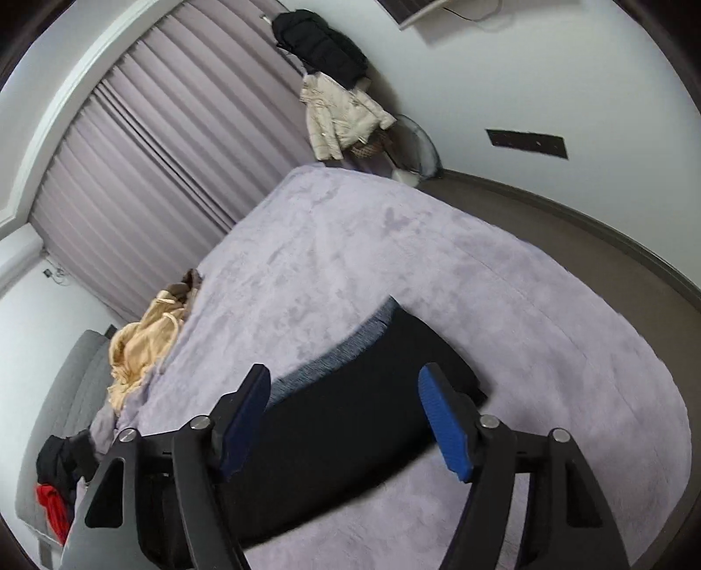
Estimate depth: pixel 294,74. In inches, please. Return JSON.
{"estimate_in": 52.8}

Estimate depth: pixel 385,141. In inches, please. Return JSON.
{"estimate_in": 58.9}

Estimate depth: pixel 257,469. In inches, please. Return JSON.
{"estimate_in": 9.9}

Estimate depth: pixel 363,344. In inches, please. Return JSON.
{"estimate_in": 11.1}

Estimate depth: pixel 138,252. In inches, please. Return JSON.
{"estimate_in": 64.7}

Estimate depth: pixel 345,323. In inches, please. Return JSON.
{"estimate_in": 13.4}

